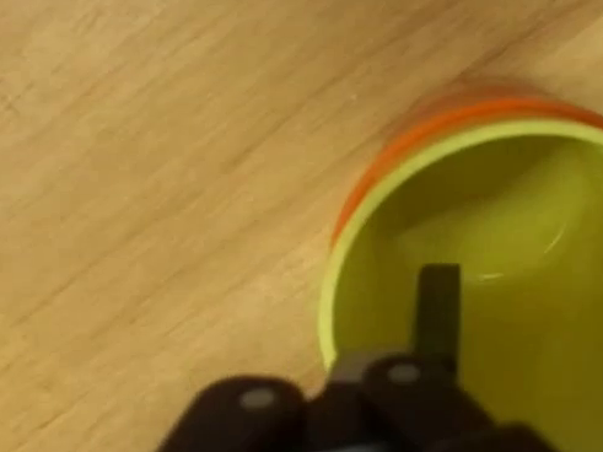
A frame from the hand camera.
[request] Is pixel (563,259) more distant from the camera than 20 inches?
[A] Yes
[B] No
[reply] [B]
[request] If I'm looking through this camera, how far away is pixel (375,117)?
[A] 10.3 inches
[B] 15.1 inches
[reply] [A]
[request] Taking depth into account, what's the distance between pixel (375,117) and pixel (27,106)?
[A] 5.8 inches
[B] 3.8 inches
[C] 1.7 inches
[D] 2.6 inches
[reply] [B]
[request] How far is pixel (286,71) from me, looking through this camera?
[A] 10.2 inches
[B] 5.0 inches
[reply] [A]
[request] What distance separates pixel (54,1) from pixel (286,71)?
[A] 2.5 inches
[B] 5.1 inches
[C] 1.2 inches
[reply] [A]
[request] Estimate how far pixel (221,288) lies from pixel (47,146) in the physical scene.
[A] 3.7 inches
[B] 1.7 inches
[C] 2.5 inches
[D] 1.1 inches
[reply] [C]
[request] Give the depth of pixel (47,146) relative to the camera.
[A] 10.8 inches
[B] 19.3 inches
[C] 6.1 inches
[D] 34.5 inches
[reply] [A]
